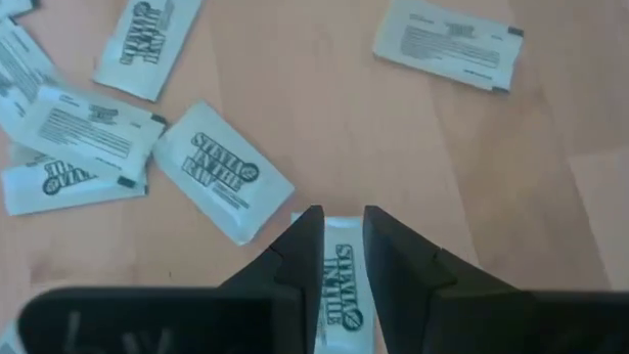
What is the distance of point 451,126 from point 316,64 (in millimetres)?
67

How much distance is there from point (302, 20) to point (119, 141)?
0.102 m

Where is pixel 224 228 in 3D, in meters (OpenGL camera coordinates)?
(-0.038, -0.022, -0.140)

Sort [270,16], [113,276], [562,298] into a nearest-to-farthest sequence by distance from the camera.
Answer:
1. [562,298]
2. [113,276]
3. [270,16]

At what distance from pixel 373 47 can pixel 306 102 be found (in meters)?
0.041

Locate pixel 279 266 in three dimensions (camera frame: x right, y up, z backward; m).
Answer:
(-0.007, -0.018, -0.065)

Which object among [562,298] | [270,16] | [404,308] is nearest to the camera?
[562,298]

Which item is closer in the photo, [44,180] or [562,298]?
[562,298]

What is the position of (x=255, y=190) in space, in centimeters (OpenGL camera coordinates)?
(-2.6, -0.6, -14.3)

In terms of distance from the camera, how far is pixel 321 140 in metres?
0.146

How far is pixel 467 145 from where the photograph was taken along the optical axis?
0.470 ft

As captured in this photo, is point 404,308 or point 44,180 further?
point 44,180

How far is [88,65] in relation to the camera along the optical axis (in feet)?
0.509

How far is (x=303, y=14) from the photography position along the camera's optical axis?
0.158 m

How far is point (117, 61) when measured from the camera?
0.155 metres

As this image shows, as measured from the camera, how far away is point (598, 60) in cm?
14.8

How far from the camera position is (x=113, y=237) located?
0.140m

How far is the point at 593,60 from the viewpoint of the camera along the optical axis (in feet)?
0.486

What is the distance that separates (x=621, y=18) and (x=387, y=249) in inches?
6.53

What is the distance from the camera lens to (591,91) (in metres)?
0.146

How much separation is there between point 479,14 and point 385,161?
84mm
